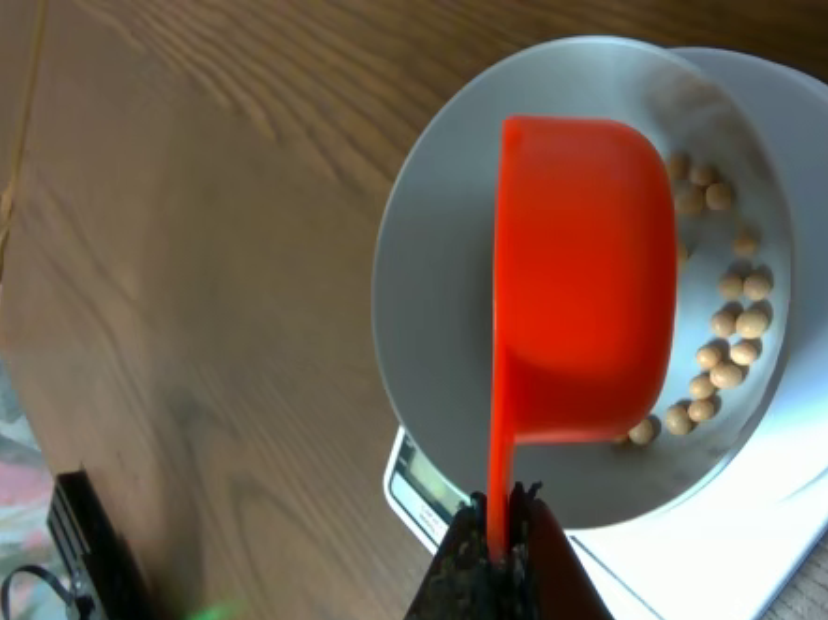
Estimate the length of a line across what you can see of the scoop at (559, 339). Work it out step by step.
Physical size ≈ 2.8 cm
Endpoints: (493, 338), (669, 343)
Apparent size = √((669 − 493)² + (343 − 338)²) = 176 px
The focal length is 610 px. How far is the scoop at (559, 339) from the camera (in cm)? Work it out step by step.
Distance = focal length × physical size / apparent size = 610 × 2.8 / 176 = 9.7 cm
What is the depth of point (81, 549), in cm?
52.2
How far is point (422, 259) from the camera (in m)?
0.192
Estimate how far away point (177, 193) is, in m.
0.457
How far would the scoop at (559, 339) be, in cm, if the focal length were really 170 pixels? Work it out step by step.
Distance = focal length × physical size / apparent size = 170 × 2.8 / 176 = 2.7 cm
